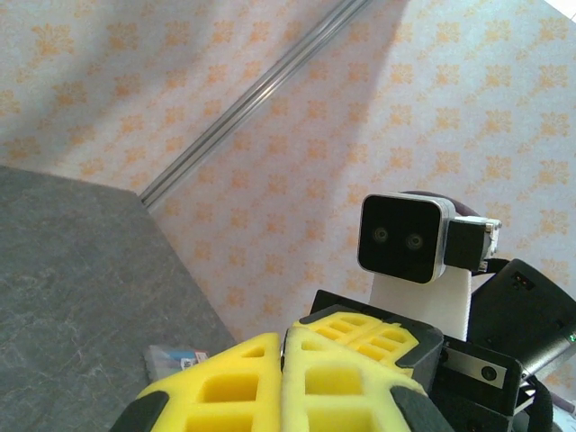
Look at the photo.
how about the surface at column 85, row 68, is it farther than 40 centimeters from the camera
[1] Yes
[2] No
1
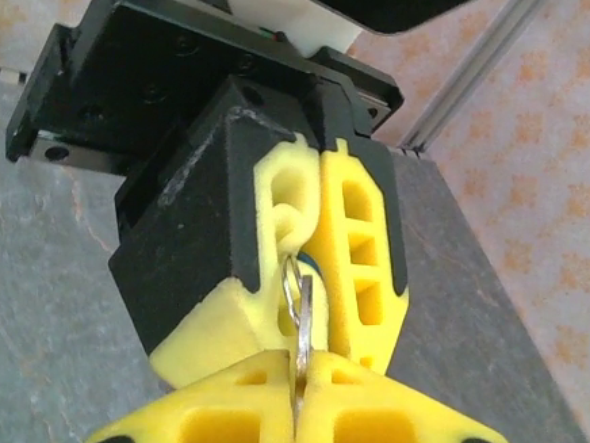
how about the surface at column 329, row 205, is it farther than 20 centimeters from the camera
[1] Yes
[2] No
2
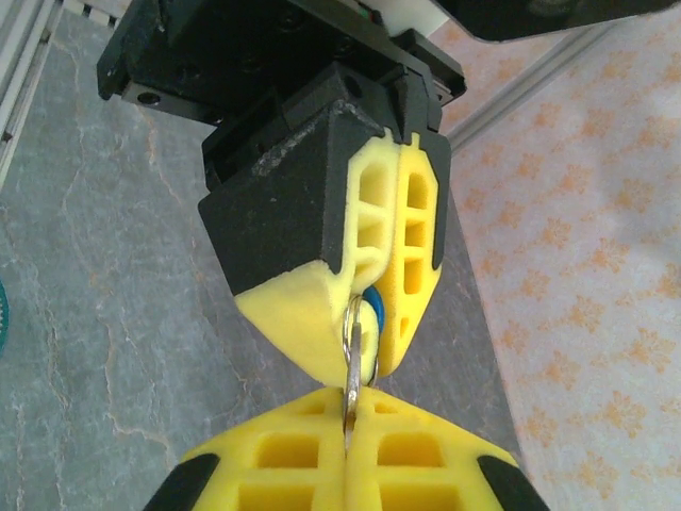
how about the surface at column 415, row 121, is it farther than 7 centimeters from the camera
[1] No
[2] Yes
2
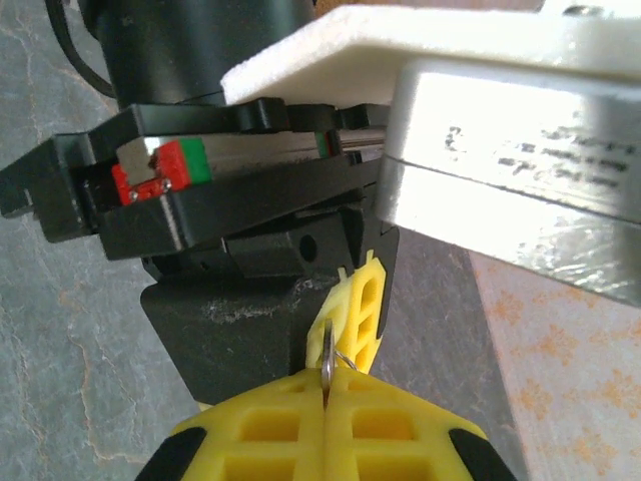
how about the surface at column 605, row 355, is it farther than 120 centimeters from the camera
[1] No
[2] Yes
1
